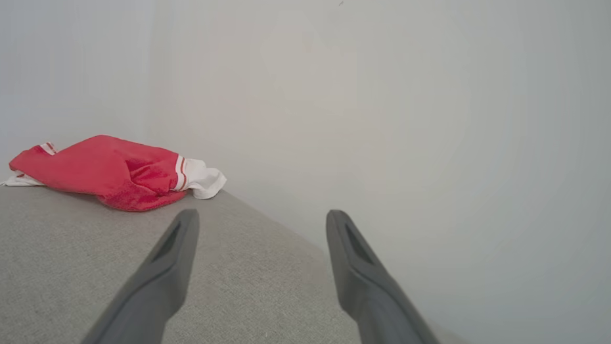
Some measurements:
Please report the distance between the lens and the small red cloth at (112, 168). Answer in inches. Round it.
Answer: Roughly 16 in.
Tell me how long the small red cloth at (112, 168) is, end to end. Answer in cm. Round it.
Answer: Estimated 24 cm.
